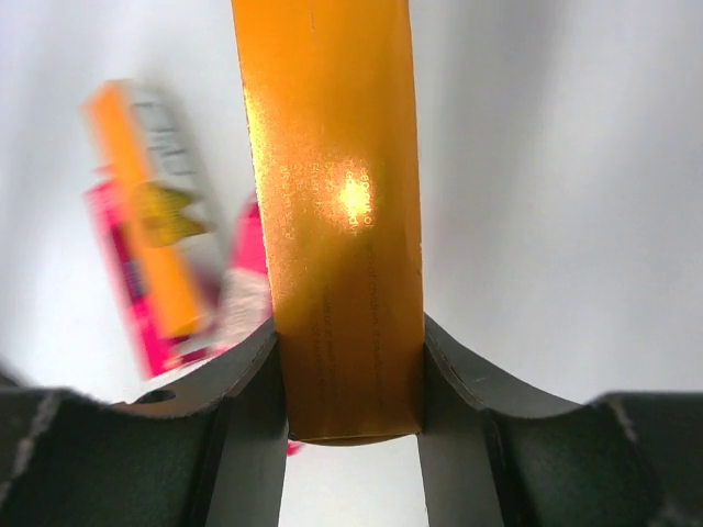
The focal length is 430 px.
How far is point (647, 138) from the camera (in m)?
0.219
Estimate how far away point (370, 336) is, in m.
0.108
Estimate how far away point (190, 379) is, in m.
0.084
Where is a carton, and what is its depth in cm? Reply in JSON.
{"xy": [330, 208], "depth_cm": 10.3}
